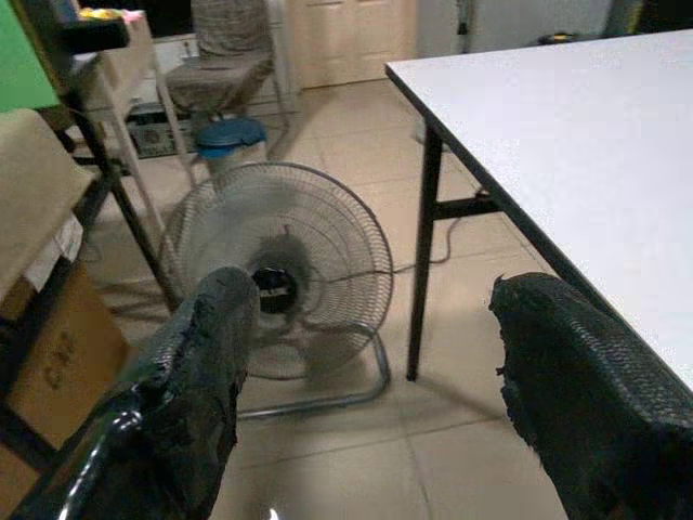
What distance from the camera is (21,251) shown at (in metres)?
0.52

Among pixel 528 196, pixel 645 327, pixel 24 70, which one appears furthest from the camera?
pixel 24 70

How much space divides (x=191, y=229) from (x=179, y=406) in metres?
0.77

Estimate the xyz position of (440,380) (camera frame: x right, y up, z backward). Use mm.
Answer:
(207, -278, -965)

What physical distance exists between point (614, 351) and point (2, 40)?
696mm

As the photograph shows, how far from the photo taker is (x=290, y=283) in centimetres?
79.3

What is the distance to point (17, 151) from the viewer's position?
1.751 feet

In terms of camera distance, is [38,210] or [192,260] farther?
[192,260]

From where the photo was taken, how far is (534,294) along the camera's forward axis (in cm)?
8.4

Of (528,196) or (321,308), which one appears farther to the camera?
(321,308)

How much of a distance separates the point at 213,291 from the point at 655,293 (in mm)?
254

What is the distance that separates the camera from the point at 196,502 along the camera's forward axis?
68 millimetres

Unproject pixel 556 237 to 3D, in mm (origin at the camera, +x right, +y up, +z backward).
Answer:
(142, 12, -293)

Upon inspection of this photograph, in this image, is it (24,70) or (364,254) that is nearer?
(24,70)

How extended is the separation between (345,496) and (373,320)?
0.33 m

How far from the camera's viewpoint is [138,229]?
101.2 centimetres

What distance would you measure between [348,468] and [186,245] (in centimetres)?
52.4

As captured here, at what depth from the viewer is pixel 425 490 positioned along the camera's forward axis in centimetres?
80.2

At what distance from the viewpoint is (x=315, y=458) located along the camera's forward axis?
866 mm

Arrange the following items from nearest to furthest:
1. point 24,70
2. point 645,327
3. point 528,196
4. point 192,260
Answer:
point 645,327
point 528,196
point 24,70
point 192,260

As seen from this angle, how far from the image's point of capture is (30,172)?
1.796 feet

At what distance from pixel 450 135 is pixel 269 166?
1.345ft

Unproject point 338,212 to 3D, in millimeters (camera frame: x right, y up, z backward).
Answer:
(-15, 78, -798)
